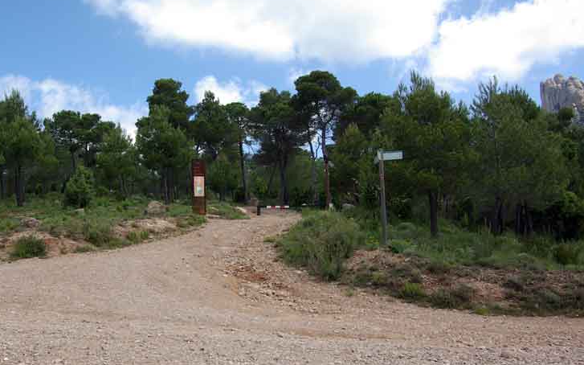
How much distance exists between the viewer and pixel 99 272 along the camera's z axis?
10.1 meters

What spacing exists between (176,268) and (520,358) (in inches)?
316

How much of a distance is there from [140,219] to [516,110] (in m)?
17.1

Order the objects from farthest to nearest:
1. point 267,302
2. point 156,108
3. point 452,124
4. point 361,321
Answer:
point 156,108 → point 452,124 → point 267,302 → point 361,321

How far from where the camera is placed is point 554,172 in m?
20.7

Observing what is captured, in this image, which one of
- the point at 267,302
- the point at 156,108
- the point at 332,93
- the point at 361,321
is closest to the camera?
the point at 361,321

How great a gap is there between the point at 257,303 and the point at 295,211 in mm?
23724

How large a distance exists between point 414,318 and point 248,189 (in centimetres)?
4386

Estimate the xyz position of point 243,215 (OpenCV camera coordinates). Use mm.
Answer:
(-2676, 1847, 26235)

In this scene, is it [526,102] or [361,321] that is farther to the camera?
[526,102]

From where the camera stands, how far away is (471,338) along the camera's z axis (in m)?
6.12

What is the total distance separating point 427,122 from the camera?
1673 centimetres

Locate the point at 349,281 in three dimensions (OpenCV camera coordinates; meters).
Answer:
(1.17, 2.04, 9.77)

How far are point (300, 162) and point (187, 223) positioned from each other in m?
34.6

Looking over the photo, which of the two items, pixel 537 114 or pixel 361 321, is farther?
pixel 537 114

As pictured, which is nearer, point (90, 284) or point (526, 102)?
point (90, 284)

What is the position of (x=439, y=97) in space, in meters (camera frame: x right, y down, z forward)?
(5.22, -3.01, 16.77)

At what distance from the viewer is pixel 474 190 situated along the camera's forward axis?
21777 mm

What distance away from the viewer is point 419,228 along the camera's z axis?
18090mm

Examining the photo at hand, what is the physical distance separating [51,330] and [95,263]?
6.03m

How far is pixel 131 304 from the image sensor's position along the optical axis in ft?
24.9

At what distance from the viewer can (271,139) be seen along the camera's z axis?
4465 centimetres

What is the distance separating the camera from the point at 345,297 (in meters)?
8.84
